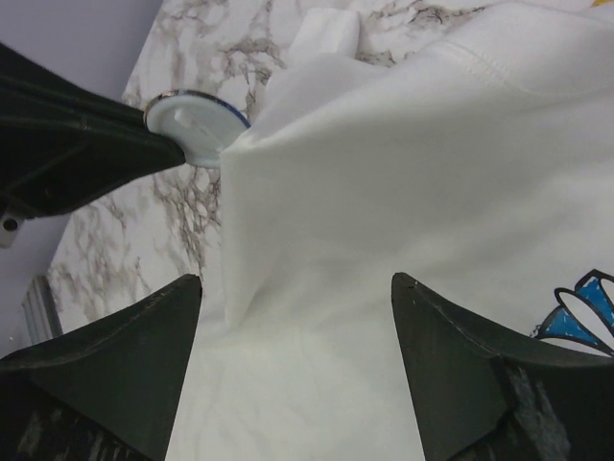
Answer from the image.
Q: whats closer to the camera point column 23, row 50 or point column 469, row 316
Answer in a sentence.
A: The nearer to the camera, of point column 23, row 50 and point column 469, row 316, is point column 469, row 316.
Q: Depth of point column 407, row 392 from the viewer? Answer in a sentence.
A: Point column 407, row 392 sits 23.3 centimetres from the camera.
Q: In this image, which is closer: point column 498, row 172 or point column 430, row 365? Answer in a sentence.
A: Comparing point column 498, row 172 with point column 430, row 365, the nearer to the camera is point column 430, row 365.
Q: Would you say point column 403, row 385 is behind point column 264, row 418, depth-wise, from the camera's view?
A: no
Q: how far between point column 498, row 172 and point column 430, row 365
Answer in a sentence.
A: Measured point to point, point column 498, row 172 and point column 430, row 365 are 16.1 centimetres apart.
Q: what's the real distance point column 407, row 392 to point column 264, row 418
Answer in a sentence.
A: The Euclidean distance from point column 407, row 392 to point column 264, row 418 measures 12.8 centimetres.
